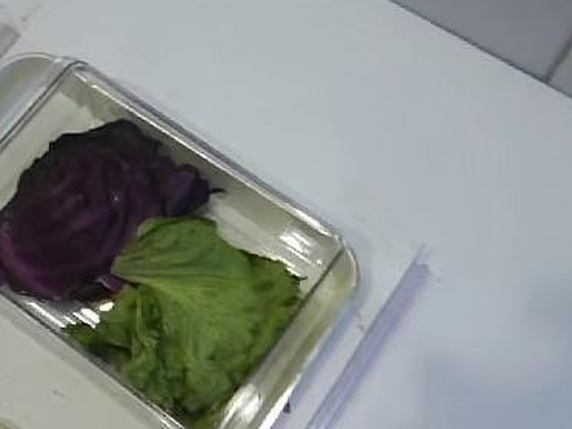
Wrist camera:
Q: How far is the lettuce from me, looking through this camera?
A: approx. 40.2 cm
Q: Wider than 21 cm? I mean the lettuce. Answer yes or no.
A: no
